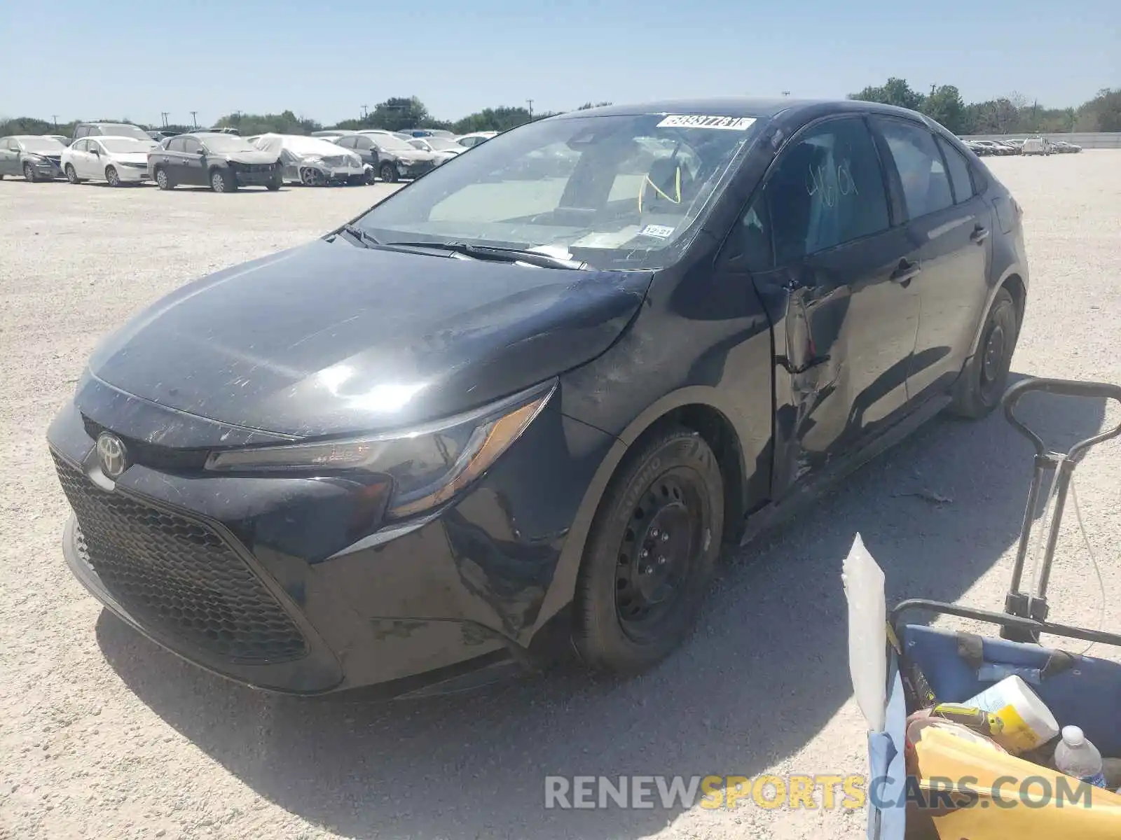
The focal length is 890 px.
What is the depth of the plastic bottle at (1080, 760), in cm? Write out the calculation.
Edges: (1065, 726), (1105, 787)
True size: about 15.8 cm
Size in pixels = sqrt((1105 - 1065)^2 + (787 - 726)^2) = 73 px
Distance from the camera = focal length * true size / size in pixels = 890 * 15.8 / 73 = 192.6 cm
